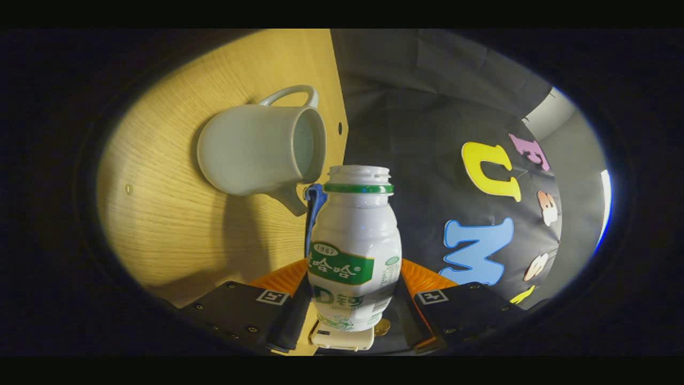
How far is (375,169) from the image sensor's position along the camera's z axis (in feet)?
0.277

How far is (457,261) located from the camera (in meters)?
0.436

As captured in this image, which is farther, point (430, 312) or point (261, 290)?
point (261, 290)

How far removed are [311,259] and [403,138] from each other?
648mm

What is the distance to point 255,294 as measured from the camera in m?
0.066

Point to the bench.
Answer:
(160, 224)

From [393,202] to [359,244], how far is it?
0.465 metres

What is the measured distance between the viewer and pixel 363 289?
84 millimetres

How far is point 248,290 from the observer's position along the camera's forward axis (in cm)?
6.8

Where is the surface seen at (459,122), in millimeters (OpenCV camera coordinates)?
(528, -425, 461)

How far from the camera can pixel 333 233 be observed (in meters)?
0.085

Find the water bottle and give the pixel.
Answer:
(354, 251)

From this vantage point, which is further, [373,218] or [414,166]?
[414,166]

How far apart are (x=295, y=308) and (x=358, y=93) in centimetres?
77.4

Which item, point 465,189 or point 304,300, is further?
point 465,189

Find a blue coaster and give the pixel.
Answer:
[314,214]

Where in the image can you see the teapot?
(262, 155)

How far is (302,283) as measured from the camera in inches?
3.83

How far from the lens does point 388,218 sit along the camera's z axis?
90mm

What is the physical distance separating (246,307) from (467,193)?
2.267 ft

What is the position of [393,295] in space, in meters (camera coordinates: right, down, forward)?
(0.041, 0.082, 0.104)
